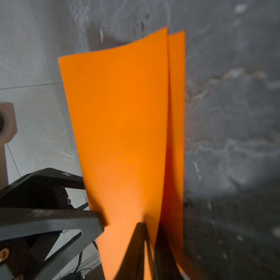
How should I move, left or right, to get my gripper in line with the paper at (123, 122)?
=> left
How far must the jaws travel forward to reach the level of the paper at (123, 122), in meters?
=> 0.012
